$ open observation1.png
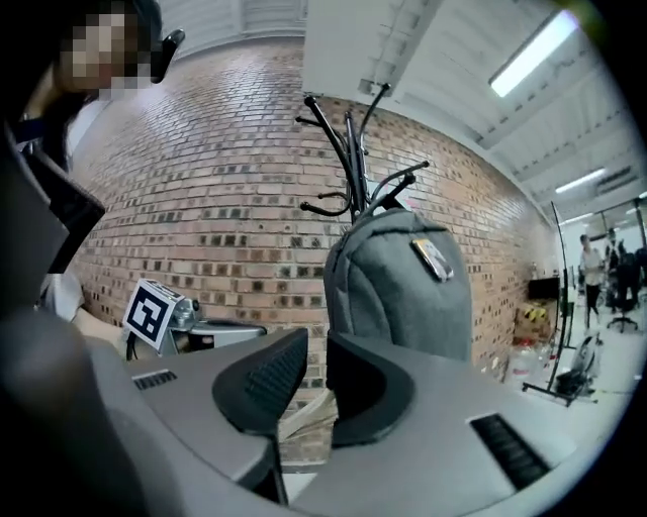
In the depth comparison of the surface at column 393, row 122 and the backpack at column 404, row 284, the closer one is the backpack at column 404, row 284.
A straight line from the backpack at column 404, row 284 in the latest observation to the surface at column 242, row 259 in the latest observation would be 592 mm long.
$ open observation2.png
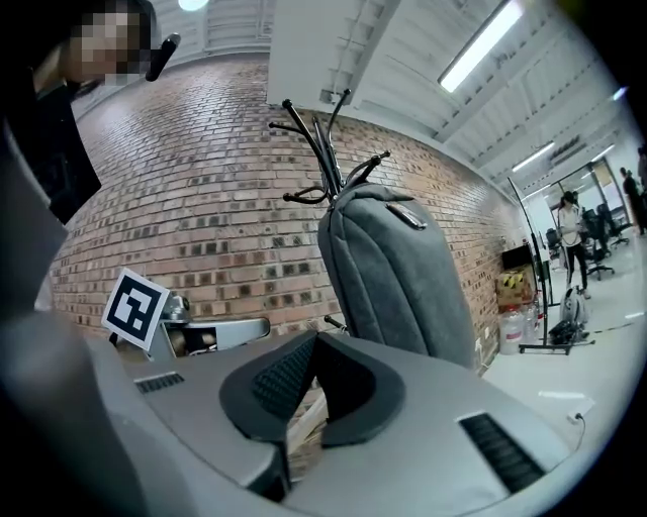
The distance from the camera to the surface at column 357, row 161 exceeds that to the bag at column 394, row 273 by 706 mm.
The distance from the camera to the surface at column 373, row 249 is 169 mm.
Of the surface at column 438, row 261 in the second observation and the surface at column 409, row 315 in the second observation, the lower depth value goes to the surface at column 409, row 315 in the second observation.
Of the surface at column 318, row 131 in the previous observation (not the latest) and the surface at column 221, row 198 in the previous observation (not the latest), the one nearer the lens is the surface at column 221, row 198 in the previous observation (not the latest).
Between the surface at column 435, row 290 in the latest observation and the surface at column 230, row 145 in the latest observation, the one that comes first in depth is the surface at column 435, row 290 in the latest observation.
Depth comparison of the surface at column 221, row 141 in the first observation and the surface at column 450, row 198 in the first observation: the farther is the surface at column 450, row 198 in the first observation.
